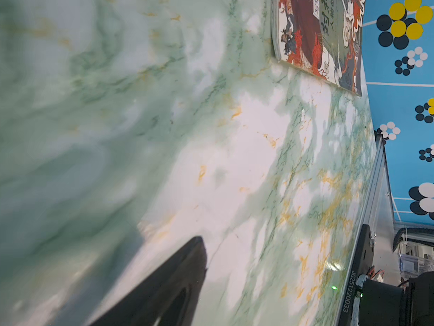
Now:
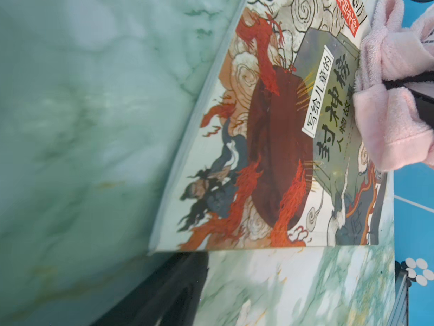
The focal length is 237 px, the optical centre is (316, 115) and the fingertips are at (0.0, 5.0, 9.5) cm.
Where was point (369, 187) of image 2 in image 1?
[351, 58]
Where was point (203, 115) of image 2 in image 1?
[278, 2]
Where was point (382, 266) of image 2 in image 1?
[365, 123]
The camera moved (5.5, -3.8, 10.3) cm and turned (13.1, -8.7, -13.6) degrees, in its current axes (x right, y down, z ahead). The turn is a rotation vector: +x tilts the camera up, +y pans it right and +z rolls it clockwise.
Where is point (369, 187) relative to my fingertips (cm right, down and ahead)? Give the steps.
Same point in image 1: (351, 58)
Lens distortion: small, but non-square pixels can throw off triangulation
Depth ≈ 22.6 cm
Right of the camera ≈ 5.1 cm
Down from the camera ≈ 6.5 cm
From the fingertips = (right, down, depth) - fingertips = (5.1, 6.5, 22.6) - (0.0, 5.0, 9.5) = (5.1, 1.5, 13.1) cm
Between the fingers? no
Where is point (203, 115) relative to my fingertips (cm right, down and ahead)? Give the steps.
Same point in image 1: (278, 2)
Lens distortion: small
Without the rotation = (278, 2) rotated by (-13.1, 8.7, 13.6) degrees = (335, 62)
Shift in x = 335 - 203 = 132 px
Pixels from centre = 335 - 316 = 19 px
Depth = (focal length · move right - pixels from centre · move ahead) / shift = (237 · 5.5 - 19 · 10.3) / 132 = (1303.5 - 195.7) / 132 = 1107.8 / 132 = 8.4 cm
Right of the camera = (x - centre x) · depth / focal length = (203 - 316) · 8.4 / 237 = -4.0 cm
Down from the camera = (y - centre y) · depth / focal length = (115 - 115) · 8.4 / 237 = 0.0 cm
From the fingertips = (right, down, depth) - fingertips = (-4.0, 0.0, 8.4) - (0.0, 5.0, 9.5) = (-4.0, -5.0, -1.1) cm
Between the fingers? no
